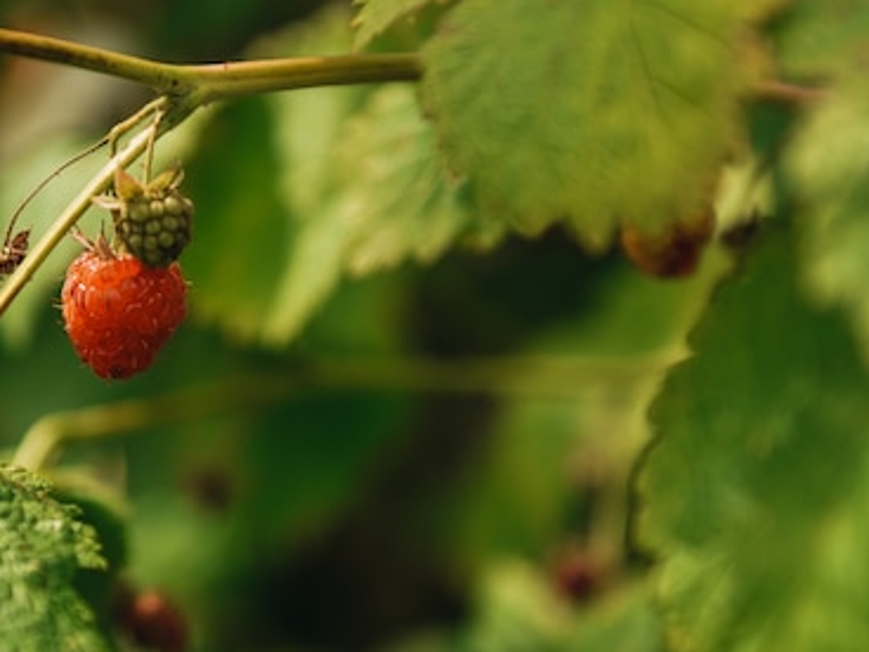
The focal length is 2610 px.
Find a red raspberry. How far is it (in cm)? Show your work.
Location: (119, 310)
Opposite edges: (109, 249), (126, 376)
Size in pixels = √((126 - 109)² + (376 - 249)²) = 128 px
Actual size ≈ 1.6 cm
Distance from the camera = focal length · actual size / size in pixels = 2610 · 1.6 / 128 = 32.6 cm
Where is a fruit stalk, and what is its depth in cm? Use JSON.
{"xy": [48, 246], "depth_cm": 31.3}
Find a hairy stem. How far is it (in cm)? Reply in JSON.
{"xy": [107, 62], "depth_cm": 31.7}
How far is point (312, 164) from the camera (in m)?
0.46
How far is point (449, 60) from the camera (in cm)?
30.4
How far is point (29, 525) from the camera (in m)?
0.32
